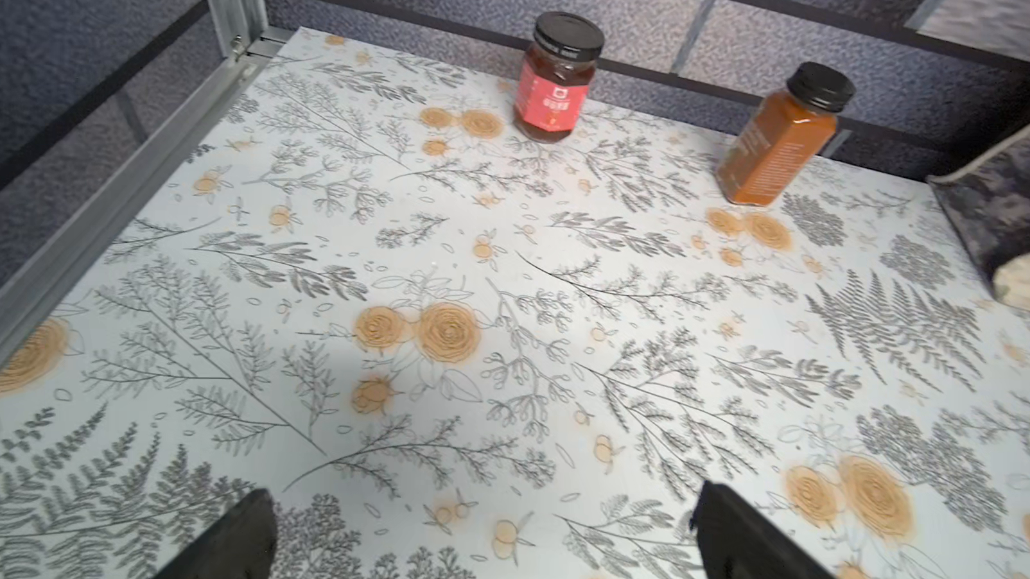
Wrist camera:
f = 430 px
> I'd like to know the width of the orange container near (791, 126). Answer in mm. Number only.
53
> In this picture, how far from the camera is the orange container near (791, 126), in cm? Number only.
32.6
